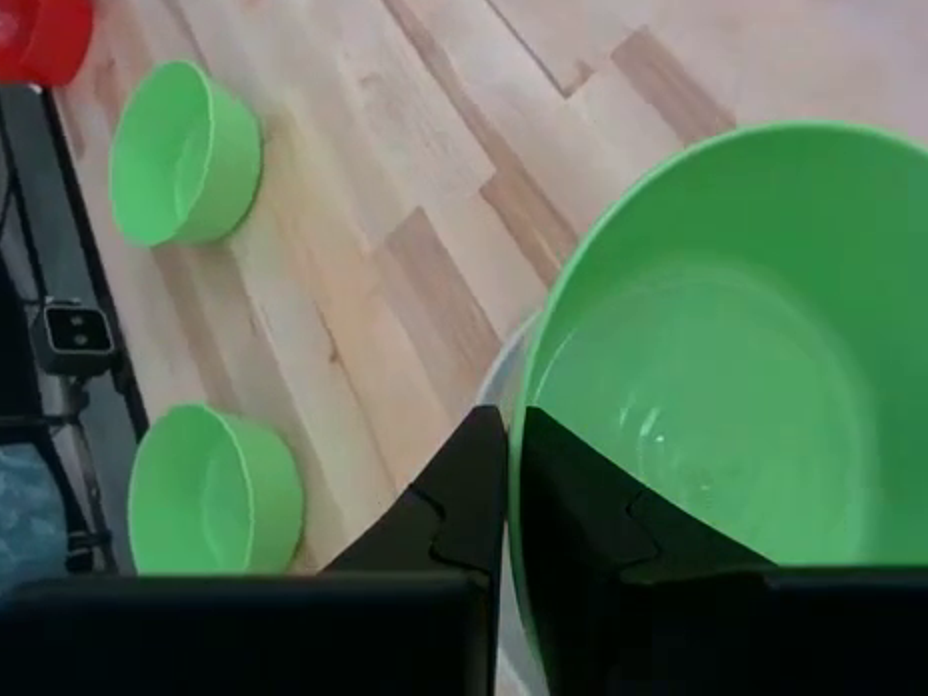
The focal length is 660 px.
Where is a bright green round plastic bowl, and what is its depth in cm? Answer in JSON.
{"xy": [187, 143], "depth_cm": 46.0}
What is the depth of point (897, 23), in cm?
21.5
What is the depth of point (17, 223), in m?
2.829
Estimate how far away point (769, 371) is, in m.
0.143
